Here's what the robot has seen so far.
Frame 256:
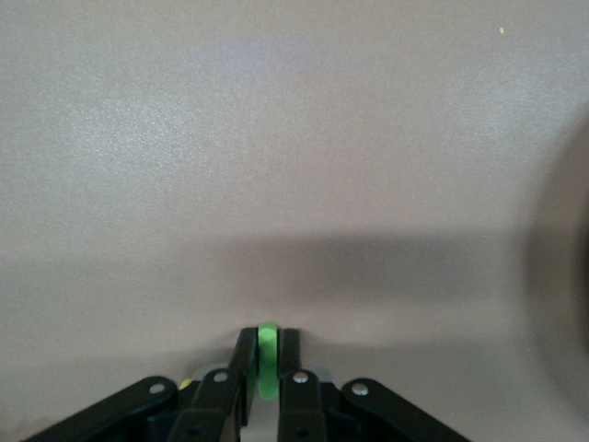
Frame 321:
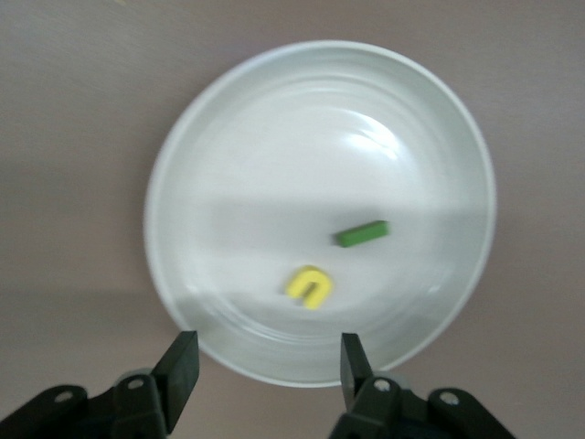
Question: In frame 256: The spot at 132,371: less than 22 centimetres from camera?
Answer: Yes.

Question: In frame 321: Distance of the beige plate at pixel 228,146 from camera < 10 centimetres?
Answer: No.

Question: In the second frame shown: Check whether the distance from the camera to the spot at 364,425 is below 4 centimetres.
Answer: No.

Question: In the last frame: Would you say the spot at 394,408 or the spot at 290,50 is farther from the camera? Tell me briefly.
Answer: The spot at 290,50 is farther.

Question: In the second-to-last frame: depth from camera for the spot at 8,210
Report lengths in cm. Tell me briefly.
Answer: Depth: 15.2 centimetres.

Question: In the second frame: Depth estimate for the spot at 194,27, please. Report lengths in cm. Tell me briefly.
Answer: It's roughly 18.5 centimetres from the lens.

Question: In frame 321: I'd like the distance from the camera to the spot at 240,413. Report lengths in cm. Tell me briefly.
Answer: Close to 24.3 centimetres.

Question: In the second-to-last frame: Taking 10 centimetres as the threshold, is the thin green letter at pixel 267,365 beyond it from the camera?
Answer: Yes.

